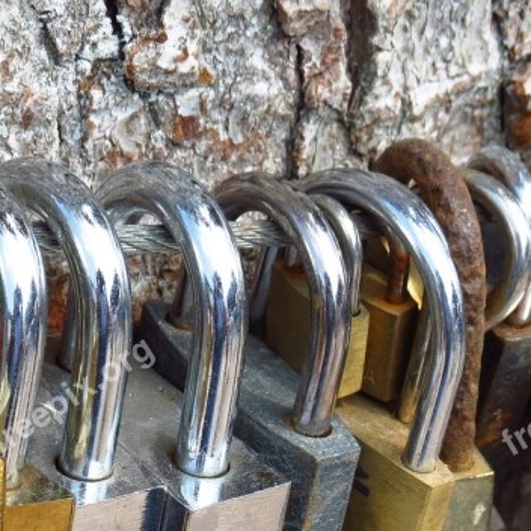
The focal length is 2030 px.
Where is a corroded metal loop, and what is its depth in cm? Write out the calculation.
Location: (469, 272)
Opposite edges: (427, 142), (472, 462)
Apparent size = √((472 − 427)² + (462 − 142)²) = 323 px
Real size ≈ 4.3 cm
Distance from the camera = focal length × real size / apparent size = 2030 × 4.3 / 323 = 27.0 cm
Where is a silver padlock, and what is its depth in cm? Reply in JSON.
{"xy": [91, 454], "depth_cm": 25.4}
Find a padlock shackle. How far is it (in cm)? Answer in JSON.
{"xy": [6, 303], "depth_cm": 24.0}
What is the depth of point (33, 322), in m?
0.241
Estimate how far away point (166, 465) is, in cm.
26.1
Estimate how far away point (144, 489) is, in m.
0.254
